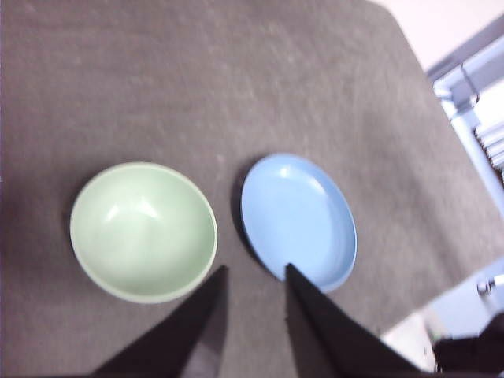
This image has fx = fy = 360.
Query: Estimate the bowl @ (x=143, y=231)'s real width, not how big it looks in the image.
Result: 0.138 m
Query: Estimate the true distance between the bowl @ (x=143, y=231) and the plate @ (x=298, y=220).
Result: 0.223 m
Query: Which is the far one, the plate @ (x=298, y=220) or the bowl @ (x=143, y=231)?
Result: The plate
